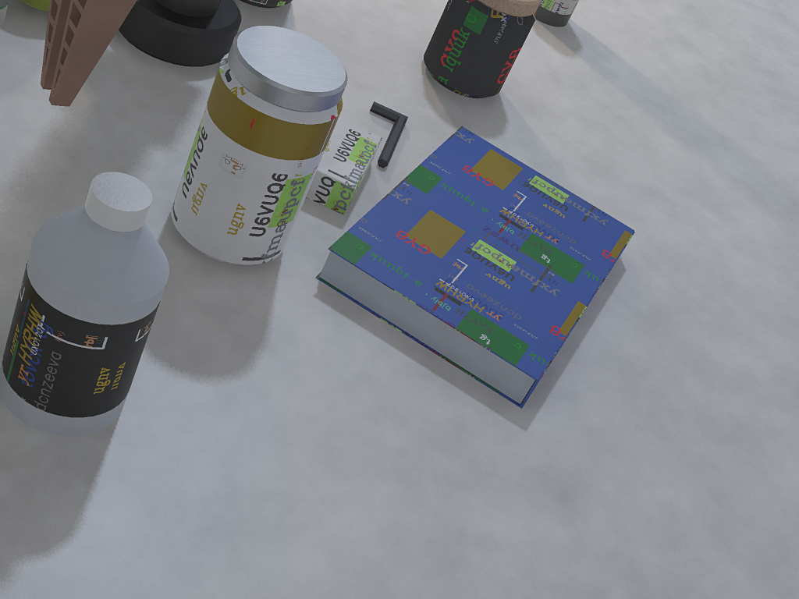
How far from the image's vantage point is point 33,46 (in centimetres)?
93.7

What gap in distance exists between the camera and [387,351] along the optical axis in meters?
0.829

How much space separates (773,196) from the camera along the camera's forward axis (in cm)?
121.4

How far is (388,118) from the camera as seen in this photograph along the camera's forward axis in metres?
1.048

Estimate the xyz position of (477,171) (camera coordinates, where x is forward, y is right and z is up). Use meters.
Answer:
(0.988, 0.061, 0.100)

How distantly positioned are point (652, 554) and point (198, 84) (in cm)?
49.1

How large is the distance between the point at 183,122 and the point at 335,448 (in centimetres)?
31.4

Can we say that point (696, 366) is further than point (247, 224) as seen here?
Yes

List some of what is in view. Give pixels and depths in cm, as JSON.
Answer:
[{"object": "bottle", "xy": [84, 311], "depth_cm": 62.1}, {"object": "jar", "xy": [258, 145], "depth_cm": 77.0}]

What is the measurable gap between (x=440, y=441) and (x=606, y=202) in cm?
37.7

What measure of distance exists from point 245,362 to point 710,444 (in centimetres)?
33.5

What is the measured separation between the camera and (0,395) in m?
0.681

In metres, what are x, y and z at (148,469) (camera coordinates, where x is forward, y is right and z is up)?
(0.681, -0.134, -0.091)

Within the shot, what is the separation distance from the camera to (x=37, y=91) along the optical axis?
89.7 cm

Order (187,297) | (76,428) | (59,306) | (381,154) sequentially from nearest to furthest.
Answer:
(59,306)
(76,428)
(187,297)
(381,154)

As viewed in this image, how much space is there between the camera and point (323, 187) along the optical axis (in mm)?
914

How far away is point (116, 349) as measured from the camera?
25.40 inches
